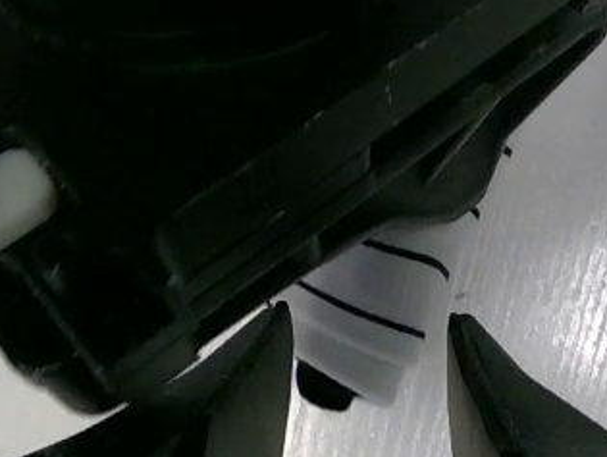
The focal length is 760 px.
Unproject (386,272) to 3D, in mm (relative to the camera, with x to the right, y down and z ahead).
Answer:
(21, 11, 183)

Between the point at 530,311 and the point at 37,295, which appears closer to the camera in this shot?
the point at 37,295

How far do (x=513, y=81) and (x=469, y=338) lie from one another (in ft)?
0.138

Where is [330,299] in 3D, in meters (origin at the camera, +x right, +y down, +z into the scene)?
(0.007, 0.017, 0.182)

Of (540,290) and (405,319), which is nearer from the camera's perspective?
(405,319)

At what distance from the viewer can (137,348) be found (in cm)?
8.1

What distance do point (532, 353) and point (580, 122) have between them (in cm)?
6.7

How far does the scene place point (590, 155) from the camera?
0.667 feet

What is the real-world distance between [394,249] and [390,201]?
0.145 feet

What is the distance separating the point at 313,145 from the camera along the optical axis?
8.2cm

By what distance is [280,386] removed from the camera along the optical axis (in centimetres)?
13.2

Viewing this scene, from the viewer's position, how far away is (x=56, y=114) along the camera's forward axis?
81 millimetres

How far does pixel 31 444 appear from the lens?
0.241 metres

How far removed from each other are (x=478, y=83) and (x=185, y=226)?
0.172 ft

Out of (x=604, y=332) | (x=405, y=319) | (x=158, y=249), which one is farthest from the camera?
(x=604, y=332)

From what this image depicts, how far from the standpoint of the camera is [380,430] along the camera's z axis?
0.726ft

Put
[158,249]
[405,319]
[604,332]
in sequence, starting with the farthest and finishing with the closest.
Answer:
[604,332]
[405,319]
[158,249]

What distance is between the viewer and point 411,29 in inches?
3.30

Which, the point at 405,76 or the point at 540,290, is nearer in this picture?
the point at 405,76

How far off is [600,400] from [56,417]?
163mm

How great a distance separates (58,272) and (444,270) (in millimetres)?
140

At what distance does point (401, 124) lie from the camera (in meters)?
0.104

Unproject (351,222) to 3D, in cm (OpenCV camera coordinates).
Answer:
(0.9, -0.1, 13.3)
